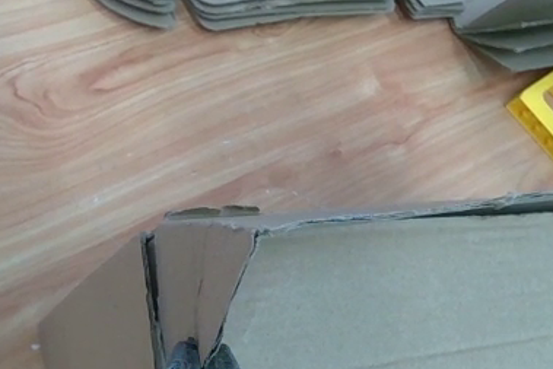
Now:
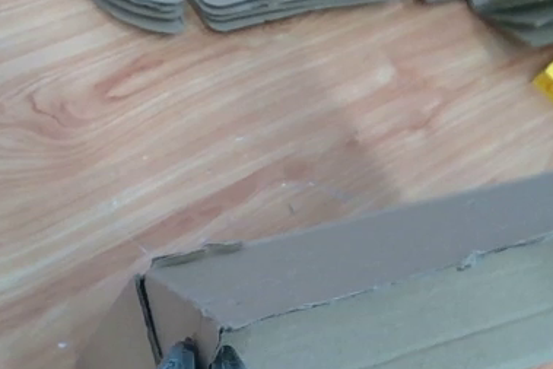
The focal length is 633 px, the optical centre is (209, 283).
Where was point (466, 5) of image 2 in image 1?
[448, 25]
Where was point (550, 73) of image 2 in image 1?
[523, 99]
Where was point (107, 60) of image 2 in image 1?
[94, 50]
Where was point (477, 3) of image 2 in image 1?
[459, 25]
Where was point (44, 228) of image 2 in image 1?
[21, 221]
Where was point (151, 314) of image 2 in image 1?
moved
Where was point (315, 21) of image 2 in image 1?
[305, 28]
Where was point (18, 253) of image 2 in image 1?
out of view
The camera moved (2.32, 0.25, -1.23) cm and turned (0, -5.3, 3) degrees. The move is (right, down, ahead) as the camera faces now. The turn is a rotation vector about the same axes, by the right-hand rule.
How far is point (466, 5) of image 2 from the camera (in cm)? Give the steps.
Match in image 1: (448, 25)
Lens distortion: small
With the camera's turn undone = (448, 25) rotated by (0, 5.3, -3) degrees = (503, 1)
Shift in x = 503 - 466 = 37 px
Pixels from centre = 503 - 209 = 294 px
Depth = (focal length * move right - pixels from centre * move ahead) / shift = (633 * 2.32 - 294 * (-1.23)) / 37 = (1468.56 - (-361.62)) / 37 = 1830.18 / 37 = 49.5 cm
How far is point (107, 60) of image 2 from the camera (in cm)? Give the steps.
Match in image 1: (94, 50)
Lens distortion: small
With the camera's turn undone = (94, 50) rotated by (0, 5.3, -3) degrees = (142, 58)
Shift in x = 142 - 107 = 35 px
Pixels from centre = 142 - 209 = -67 px
Depth = (focal length * move right - pixels from centre * move ahead) / shift = (633 * 2.32 - (-67) * (-1.23)) / 35 = (1468.56 - 82.41) / 35 = 1386.15 / 35 = 39.6 cm
